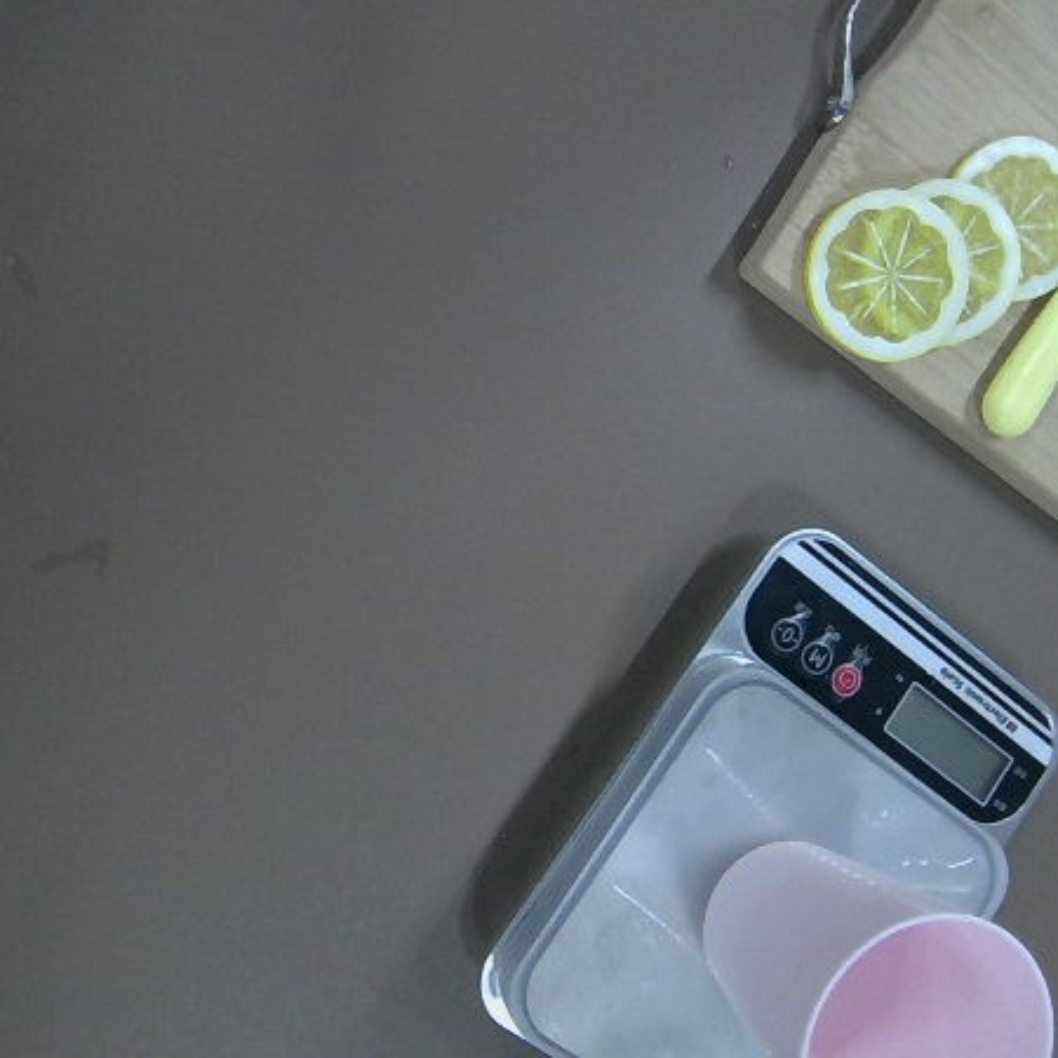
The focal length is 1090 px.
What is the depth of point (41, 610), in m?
0.350
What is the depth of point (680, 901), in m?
0.365
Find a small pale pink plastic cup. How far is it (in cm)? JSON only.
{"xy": [835, 962], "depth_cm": 28.8}
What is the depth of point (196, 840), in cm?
36.7
